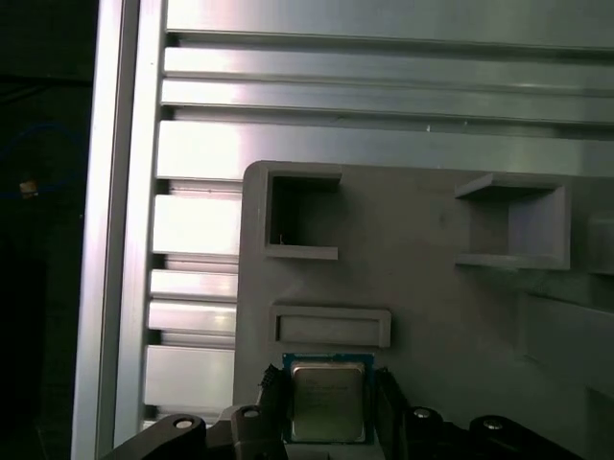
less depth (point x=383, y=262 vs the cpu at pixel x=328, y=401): cpu at pixel x=328, y=401
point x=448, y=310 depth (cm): 19.0
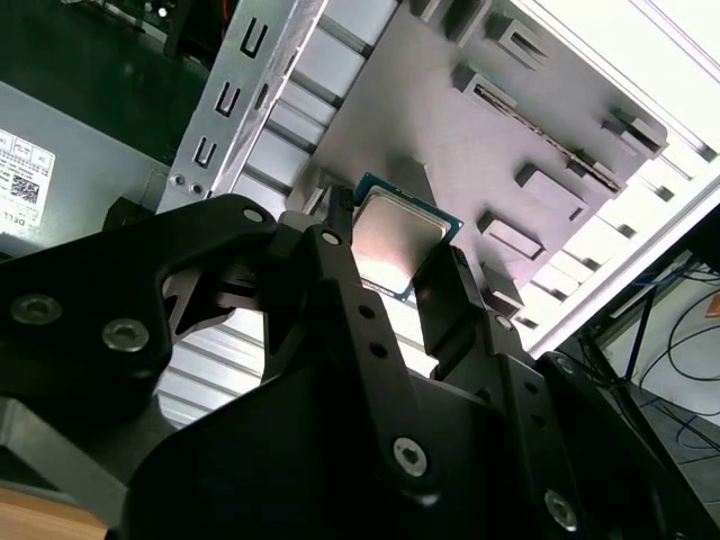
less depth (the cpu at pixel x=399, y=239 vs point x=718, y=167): cpu at pixel x=399, y=239
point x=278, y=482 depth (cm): 6.0
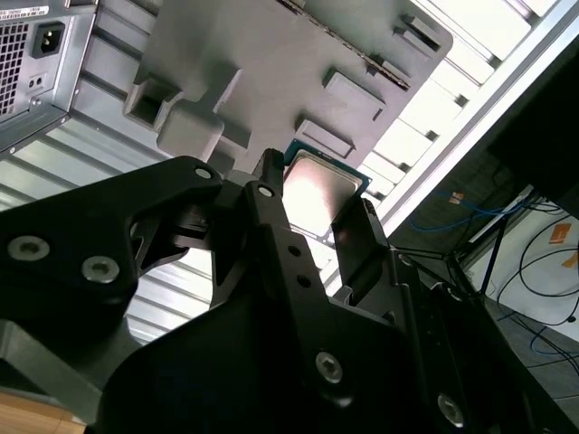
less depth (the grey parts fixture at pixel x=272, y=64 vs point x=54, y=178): grey parts fixture at pixel x=272, y=64
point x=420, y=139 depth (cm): 34.9
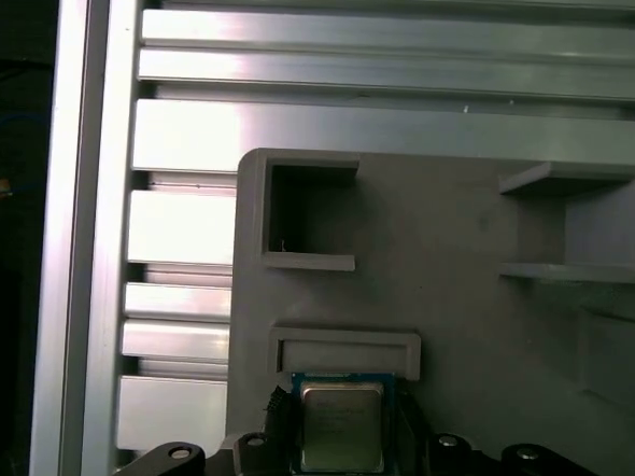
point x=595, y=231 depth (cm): 15.3
